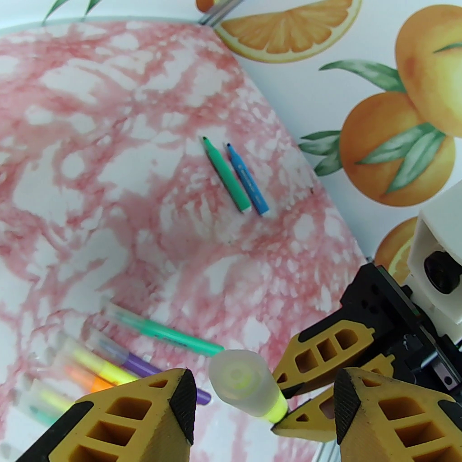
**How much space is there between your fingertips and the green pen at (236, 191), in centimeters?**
33.4 centimeters

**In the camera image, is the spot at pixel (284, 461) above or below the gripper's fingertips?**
Below

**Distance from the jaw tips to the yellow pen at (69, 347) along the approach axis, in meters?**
0.073 meters

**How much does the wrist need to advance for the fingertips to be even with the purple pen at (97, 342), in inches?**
3.5 inches

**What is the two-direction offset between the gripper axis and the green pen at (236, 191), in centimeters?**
Left by 1.7 centimeters / down by 5.4 centimeters

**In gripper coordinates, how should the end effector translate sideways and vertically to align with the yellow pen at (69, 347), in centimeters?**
Left by 14.5 centimeters / down by 8.4 centimeters

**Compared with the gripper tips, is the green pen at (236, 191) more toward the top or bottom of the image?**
Top

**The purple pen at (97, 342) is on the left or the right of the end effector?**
Left

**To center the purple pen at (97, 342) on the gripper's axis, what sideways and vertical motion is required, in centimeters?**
Left by 12.6 centimeters / down by 9.2 centimeters

